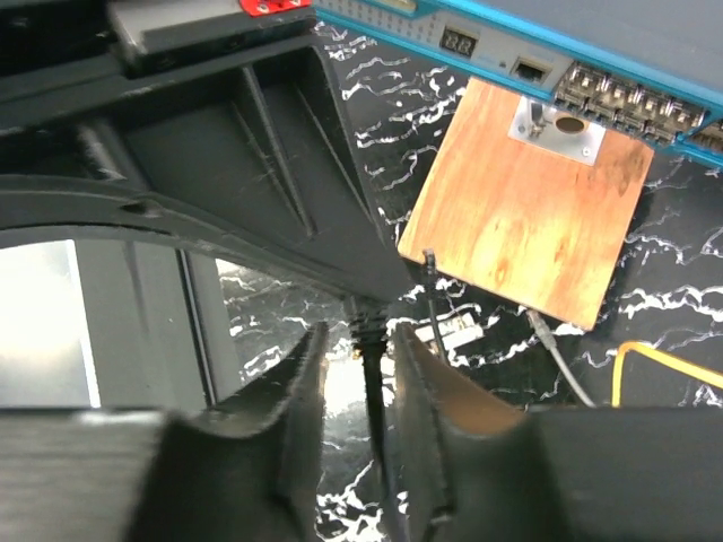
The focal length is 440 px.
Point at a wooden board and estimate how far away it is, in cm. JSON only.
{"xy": [525, 223], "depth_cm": 48.3}
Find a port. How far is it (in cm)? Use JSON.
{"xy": [528, 70], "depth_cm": 20.4}
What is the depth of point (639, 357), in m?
0.46
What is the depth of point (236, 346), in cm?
49.5
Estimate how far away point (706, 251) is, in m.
0.48
